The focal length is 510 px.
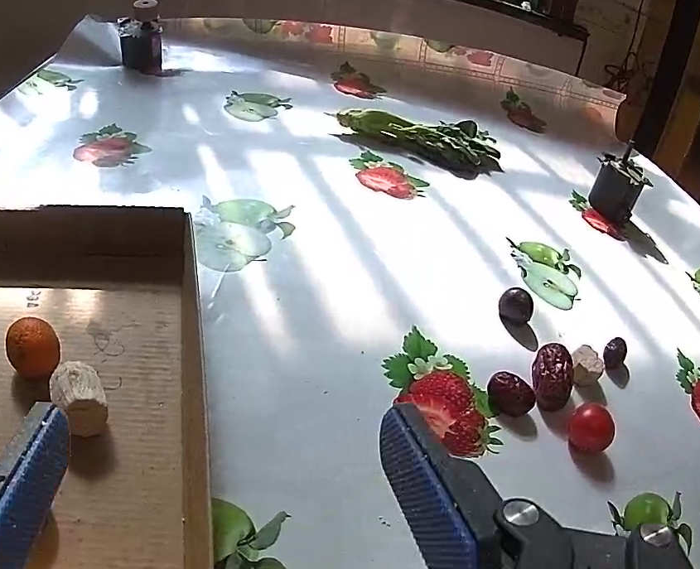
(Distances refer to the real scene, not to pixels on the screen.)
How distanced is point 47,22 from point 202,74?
2.889ft

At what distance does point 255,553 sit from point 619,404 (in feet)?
0.881

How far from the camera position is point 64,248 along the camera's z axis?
11.81 inches

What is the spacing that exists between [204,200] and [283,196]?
67 millimetres

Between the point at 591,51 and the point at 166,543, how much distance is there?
1681 mm

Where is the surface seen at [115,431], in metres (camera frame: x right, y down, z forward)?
(-0.112, 0.074, 0.223)

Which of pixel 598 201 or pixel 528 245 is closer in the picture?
pixel 528 245

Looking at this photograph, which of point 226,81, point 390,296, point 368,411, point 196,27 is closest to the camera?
point 368,411

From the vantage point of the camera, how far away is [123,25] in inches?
22.79

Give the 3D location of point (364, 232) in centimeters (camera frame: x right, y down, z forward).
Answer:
(1.2, -4.1, 40.4)

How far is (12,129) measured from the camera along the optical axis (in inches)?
16.41

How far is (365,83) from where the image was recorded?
69.2cm

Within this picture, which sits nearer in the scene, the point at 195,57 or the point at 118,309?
the point at 118,309

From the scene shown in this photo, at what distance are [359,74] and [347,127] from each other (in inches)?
7.42

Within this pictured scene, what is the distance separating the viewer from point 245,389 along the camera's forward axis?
0.879 feet

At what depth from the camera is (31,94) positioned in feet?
1.546

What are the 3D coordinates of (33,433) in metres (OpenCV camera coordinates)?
(-0.067, 0.034, 0.091)

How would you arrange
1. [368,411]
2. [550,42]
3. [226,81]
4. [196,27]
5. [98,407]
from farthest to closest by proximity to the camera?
[550,42] → [196,27] → [226,81] → [368,411] → [98,407]

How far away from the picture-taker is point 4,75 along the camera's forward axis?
114.1cm

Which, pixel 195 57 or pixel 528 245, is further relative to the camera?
pixel 195 57

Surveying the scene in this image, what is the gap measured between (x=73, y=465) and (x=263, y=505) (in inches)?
3.61

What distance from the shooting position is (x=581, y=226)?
1.677 ft

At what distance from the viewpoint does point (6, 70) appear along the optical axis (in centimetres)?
113.6
